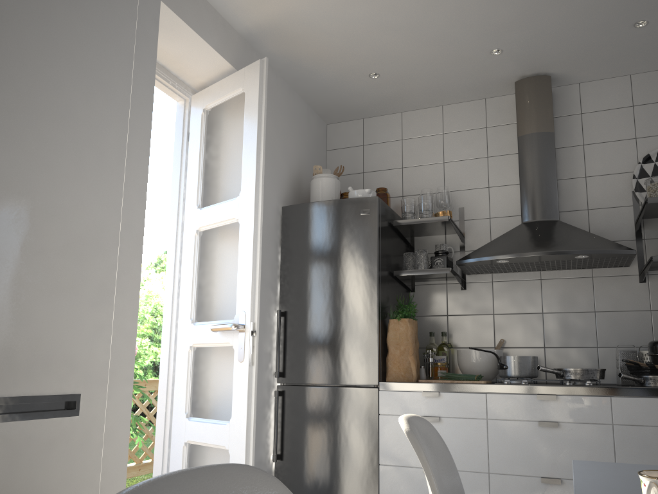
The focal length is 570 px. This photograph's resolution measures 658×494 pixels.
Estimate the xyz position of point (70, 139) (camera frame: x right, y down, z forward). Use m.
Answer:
(-0.55, -0.27, 1.20)

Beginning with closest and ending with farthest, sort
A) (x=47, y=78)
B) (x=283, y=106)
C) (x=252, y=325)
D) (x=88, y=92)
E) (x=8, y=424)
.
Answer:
1. (x=8, y=424)
2. (x=47, y=78)
3. (x=88, y=92)
4. (x=252, y=325)
5. (x=283, y=106)

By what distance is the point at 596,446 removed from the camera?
2430 mm

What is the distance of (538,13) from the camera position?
2708mm

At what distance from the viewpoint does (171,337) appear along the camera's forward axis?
2822mm

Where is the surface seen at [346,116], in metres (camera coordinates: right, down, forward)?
(0.12, -1.03, 3.83)

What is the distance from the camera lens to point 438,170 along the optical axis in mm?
3594

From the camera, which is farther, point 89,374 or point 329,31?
point 329,31

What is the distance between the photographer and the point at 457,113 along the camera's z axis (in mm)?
3608

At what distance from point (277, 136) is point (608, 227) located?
6.30 feet

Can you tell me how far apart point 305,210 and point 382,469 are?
1407 mm

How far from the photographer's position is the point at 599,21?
2.77 m

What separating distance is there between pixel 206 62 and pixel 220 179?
1.89 feet

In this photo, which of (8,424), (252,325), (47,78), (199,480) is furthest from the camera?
(252,325)

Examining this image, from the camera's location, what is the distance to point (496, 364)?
120 inches

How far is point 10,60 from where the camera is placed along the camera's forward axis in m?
1.08

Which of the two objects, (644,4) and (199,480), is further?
(644,4)

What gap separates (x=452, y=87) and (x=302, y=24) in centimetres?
106

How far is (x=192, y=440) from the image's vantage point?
8.51 ft

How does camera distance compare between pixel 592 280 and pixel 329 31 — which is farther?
pixel 592 280

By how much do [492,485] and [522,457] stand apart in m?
0.19

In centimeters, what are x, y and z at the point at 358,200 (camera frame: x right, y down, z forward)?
(16, -37, 303)

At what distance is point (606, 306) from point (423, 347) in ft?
3.41
